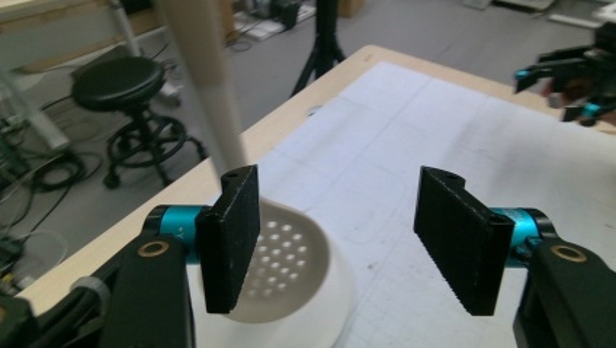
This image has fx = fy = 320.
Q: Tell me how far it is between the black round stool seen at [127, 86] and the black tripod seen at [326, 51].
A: 90.1 centimeters
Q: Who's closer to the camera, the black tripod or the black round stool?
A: the black round stool
